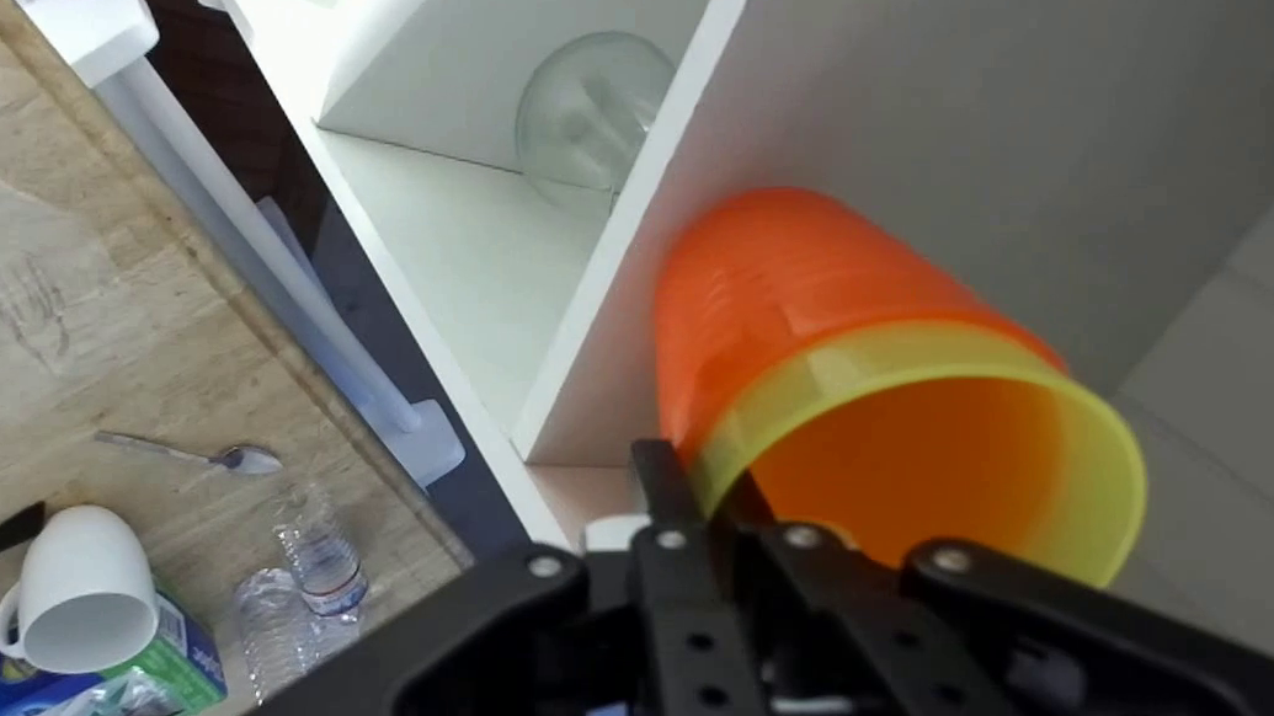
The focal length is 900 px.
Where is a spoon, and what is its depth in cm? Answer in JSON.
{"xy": [246, 458], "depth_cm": 77.7}
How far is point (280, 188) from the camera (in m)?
1.668
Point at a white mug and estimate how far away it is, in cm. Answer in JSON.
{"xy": [81, 597], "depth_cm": 68.9}
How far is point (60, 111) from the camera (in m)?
0.555
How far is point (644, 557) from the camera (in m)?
0.123
